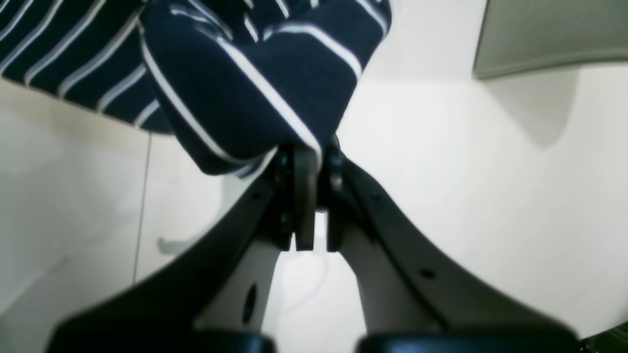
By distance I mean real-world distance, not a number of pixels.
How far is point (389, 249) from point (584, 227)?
53.0cm

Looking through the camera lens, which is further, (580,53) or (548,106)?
(548,106)

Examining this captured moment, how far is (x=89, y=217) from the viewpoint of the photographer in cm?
23.8

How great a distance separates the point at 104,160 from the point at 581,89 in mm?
576

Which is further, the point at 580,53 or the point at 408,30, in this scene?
the point at 408,30

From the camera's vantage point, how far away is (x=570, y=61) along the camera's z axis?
213 mm

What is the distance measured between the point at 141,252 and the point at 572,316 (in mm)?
638

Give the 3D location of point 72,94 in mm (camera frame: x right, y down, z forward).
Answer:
(-194, -66, 212)

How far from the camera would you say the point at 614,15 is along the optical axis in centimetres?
18.4

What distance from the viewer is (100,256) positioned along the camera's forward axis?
246mm

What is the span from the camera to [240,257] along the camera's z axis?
6.2 cm

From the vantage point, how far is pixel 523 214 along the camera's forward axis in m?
0.378

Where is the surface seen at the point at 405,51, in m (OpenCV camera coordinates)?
(0.098, -0.137, 0.292)

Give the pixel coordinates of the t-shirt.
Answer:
(236, 83)

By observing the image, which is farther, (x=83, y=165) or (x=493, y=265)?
(x=493, y=265)

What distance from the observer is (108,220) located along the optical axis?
24.3cm

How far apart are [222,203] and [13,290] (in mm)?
195

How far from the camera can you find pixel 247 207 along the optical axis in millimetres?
81
